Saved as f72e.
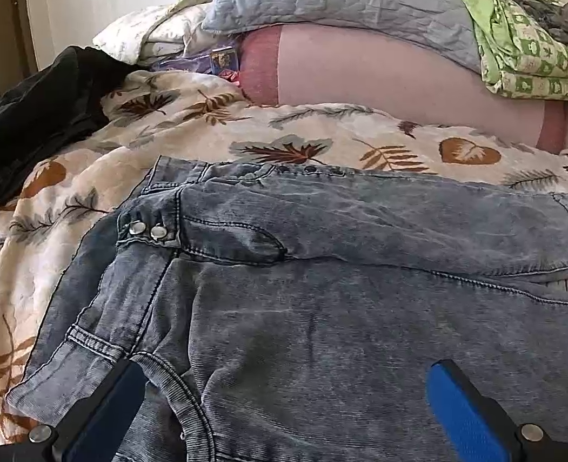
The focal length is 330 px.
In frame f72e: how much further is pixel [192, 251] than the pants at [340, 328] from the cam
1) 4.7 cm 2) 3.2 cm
1

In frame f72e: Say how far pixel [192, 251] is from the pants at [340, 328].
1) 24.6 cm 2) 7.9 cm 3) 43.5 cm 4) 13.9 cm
4

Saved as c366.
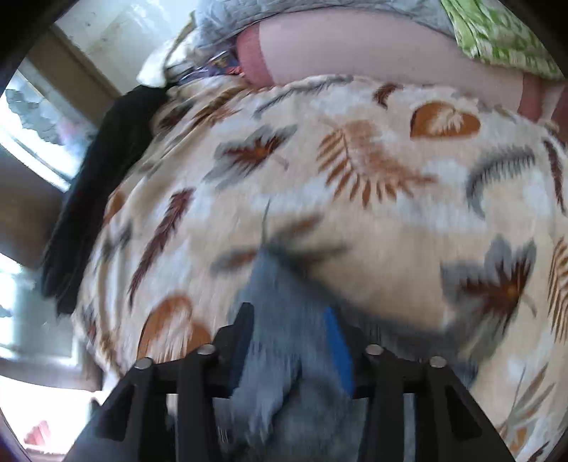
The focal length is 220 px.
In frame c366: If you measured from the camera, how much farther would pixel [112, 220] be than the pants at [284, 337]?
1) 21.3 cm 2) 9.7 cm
1

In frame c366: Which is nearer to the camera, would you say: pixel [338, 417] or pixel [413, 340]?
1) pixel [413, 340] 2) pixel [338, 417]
2

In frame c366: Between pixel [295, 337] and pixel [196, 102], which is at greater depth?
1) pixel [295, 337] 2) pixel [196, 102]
2

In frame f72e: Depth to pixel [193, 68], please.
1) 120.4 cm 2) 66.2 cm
2

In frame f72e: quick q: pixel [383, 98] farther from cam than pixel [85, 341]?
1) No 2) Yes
2

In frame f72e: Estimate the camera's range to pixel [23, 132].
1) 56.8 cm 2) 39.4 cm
2

